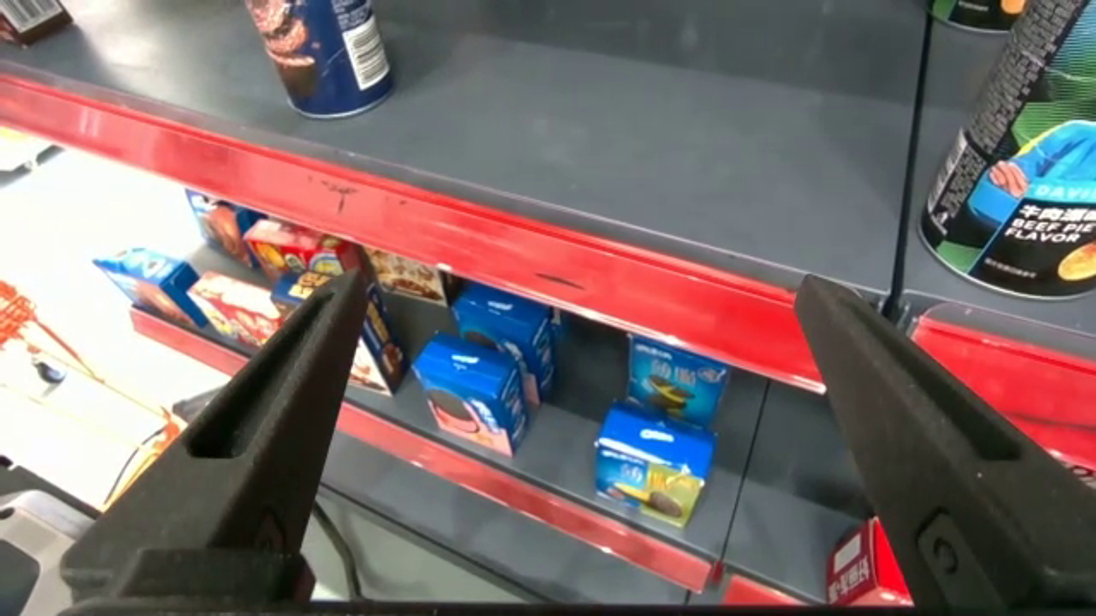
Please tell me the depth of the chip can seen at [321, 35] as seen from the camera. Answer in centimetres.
29 centimetres
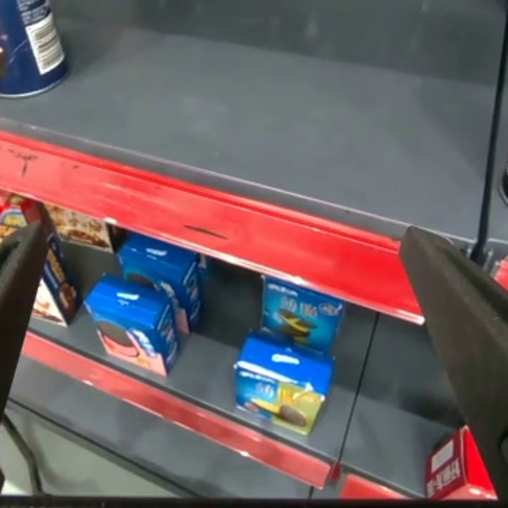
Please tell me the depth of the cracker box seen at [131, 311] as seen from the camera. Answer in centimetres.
54 centimetres
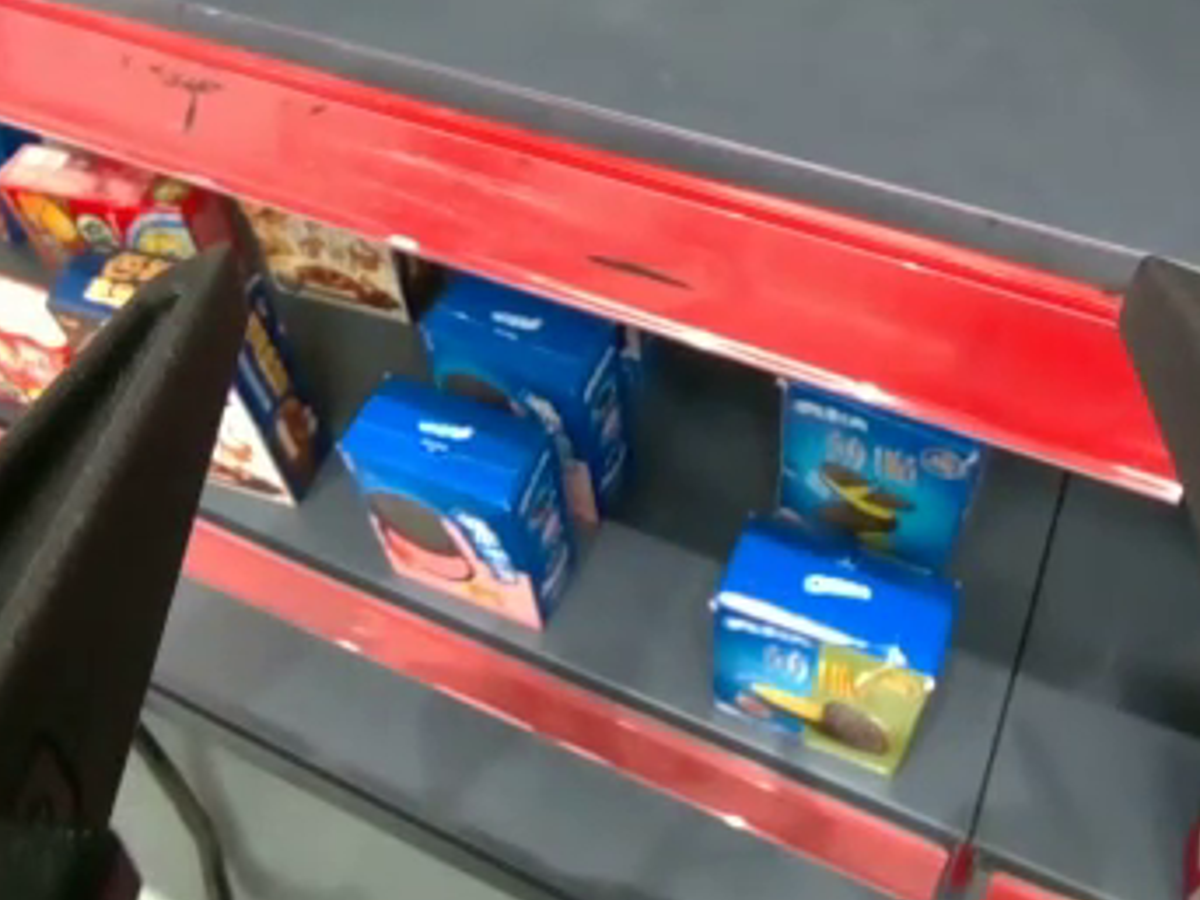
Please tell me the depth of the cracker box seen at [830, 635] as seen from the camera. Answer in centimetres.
47 centimetres
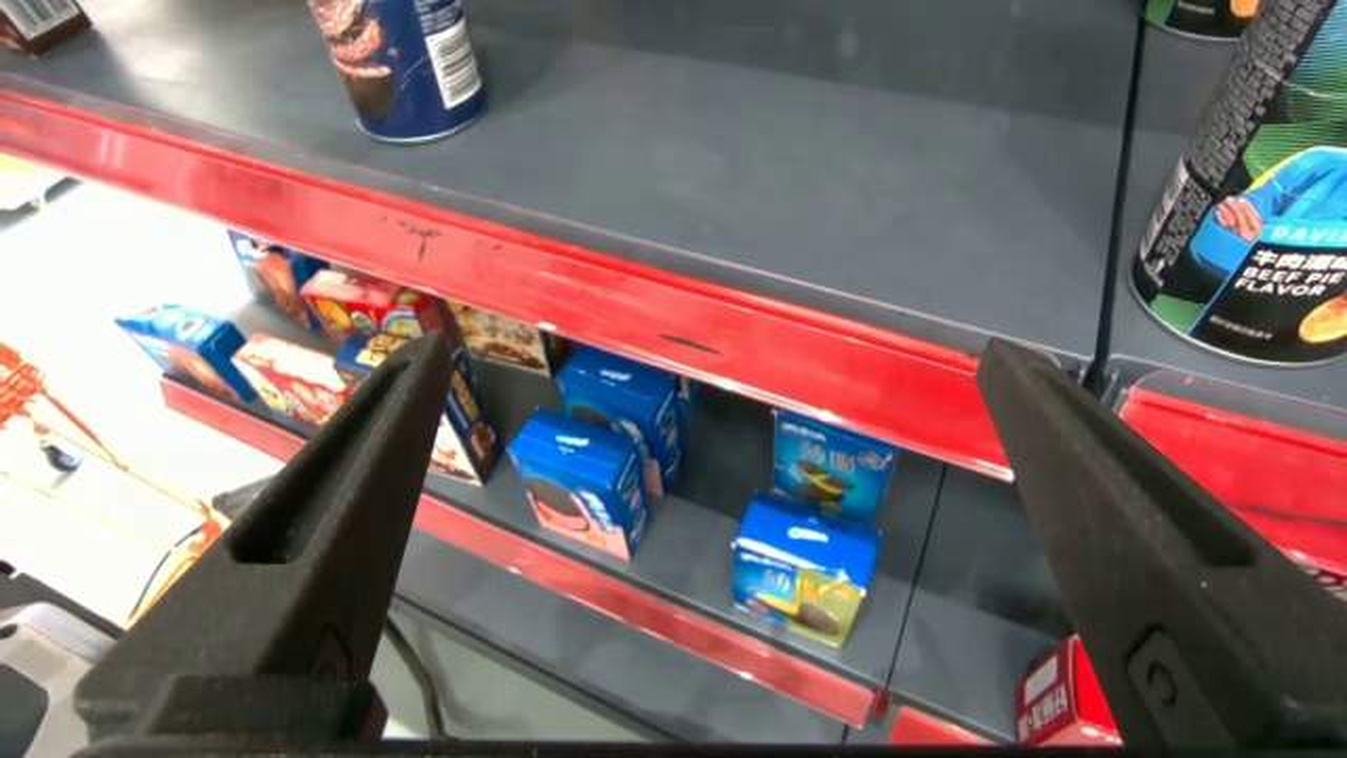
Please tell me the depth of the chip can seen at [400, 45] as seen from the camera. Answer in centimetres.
30 centimetres
